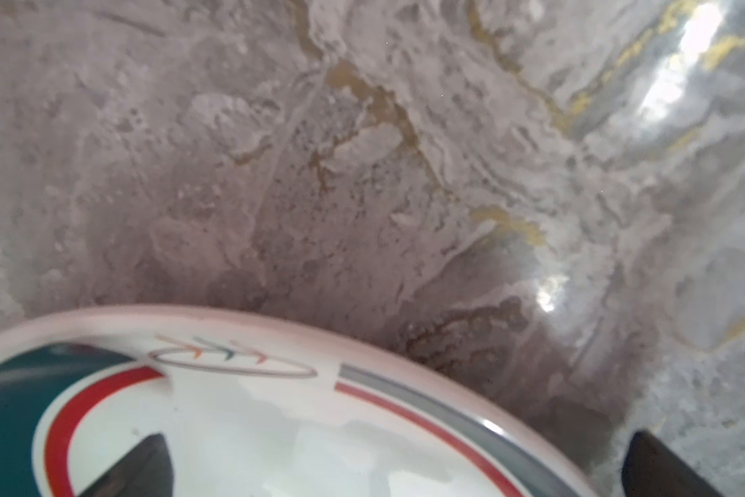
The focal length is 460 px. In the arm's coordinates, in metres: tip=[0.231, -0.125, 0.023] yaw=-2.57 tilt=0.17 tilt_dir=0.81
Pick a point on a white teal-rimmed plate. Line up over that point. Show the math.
White teal-rimmed plate: pixel (288, 487)
Going straight down, the gripper lands at: (399, 397)
Offset right in the picture ≈ -0.027 m
Offset up in the picture ≈ -0.027 m
Picture right, in the arm's axes = (cos(yaw), sin(yaw)) = (cos(-2.57), sin(-2.57)) = (-0.841, -0.541)
Picture up, in the arm's axes = (-sin(yaw), cos(yaw)) = (0.541, -0.841)
Move = offset right * picture right + offset up * picture up = -0.027 * (-0.841, -0.541) + (-0.027) * (0.541, -0.841) = (0.008, 0.037) m
Target = tip + move = (0.231, -0.125) + (0.008, 0.037) = (0.239, -0.088) m
Length of the move = sqrt(0.008^2 + 0.037^2) = 0.038 m
Lined up before the move (within 0.02 m)? 0.038 >= 0.02, so no
